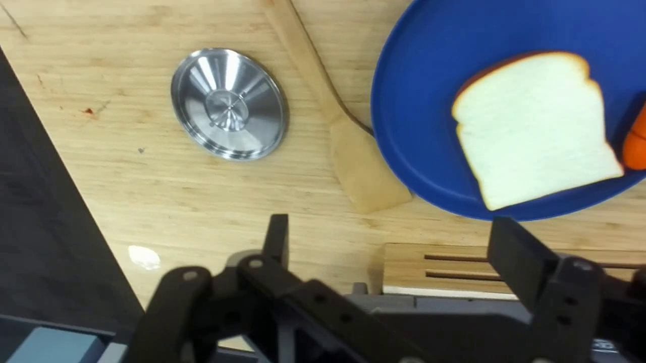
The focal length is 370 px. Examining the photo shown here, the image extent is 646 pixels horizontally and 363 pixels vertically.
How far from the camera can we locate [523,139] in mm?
313

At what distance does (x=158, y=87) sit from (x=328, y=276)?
1.030ft

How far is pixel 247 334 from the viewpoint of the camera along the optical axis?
4.54 inches

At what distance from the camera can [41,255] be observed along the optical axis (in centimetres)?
208.9

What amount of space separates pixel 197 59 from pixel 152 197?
22.0 cm

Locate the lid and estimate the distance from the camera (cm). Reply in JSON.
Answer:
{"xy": [229, 103], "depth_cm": 36.5}

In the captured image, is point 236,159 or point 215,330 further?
point 236,159

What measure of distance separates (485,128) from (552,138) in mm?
54

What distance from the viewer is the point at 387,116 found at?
343 mm

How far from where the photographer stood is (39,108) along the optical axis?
428 mm

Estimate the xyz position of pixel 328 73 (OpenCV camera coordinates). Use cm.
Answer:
(0.5, -9.9, 33.3)

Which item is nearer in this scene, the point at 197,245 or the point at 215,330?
the point at 215,330

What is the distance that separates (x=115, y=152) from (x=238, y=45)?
0.739ft

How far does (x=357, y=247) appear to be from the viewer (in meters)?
0.463

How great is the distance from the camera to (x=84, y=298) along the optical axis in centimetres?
230.5

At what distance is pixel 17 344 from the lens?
265.6 cm

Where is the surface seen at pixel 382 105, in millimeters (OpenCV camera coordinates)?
(54, -72, 338)

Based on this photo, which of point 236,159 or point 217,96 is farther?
point 236,159
